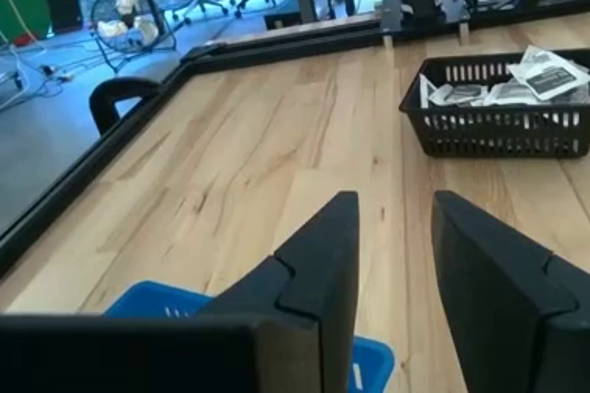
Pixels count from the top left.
1. so is the white packet near (547, 72) left of the tool tip or what
Nope
2. How far past the fingertips, in the pointing direction, is the white packet near (547, 72), in cm?
33.2 cm
